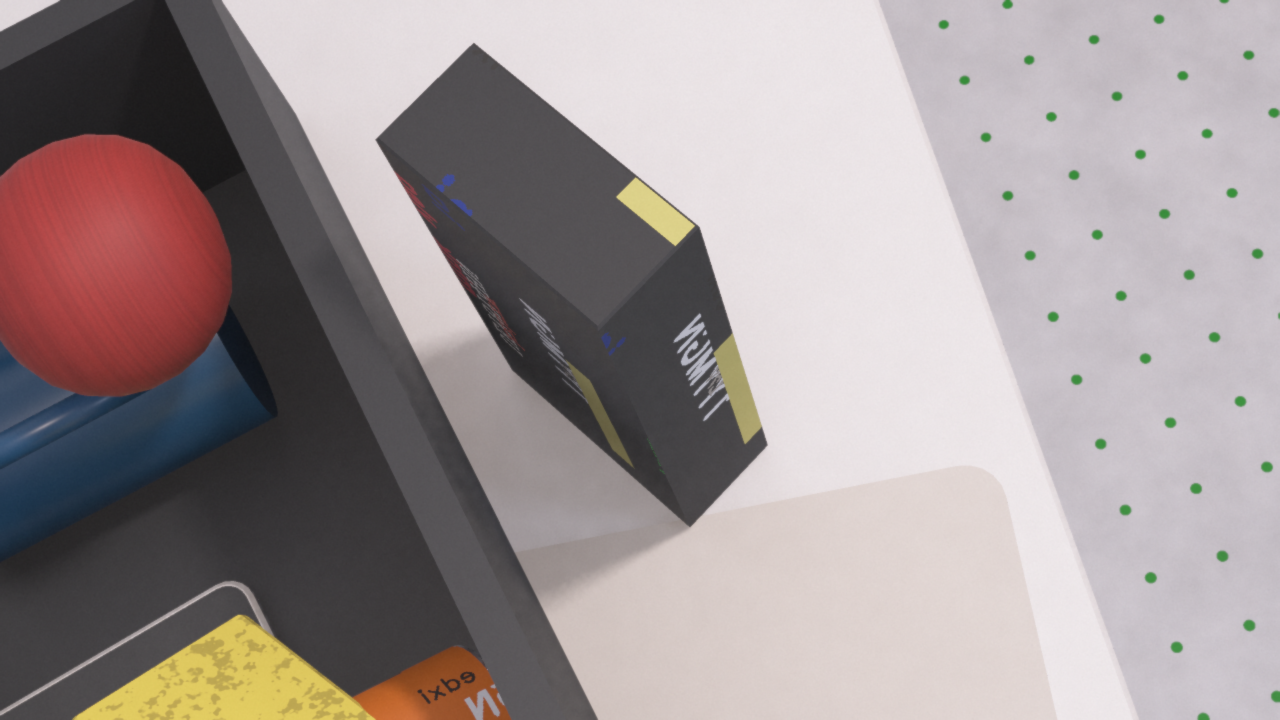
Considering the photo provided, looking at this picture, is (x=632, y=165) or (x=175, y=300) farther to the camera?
(x=632, y=165)

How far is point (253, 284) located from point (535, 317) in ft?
0.617

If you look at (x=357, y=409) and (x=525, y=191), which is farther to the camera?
(x=357, y=409)

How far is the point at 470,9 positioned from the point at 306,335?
0.137 metres

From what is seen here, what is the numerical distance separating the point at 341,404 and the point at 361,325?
125 millimetres

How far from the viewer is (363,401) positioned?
0.615m

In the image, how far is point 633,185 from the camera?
22.15 inches

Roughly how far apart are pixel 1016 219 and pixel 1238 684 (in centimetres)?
34.3

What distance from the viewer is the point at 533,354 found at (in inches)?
26.46

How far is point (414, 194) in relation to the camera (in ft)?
1.976

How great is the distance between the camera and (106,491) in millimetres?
708

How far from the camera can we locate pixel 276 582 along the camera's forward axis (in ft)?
2.379

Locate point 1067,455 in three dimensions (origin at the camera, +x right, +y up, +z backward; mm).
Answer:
(277, -62, -1422)

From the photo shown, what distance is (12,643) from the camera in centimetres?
73.2

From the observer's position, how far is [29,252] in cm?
60.9

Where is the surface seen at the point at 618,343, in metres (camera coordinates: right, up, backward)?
(-0.006, 0.004, -0.566)

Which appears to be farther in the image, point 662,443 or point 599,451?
point 599,451
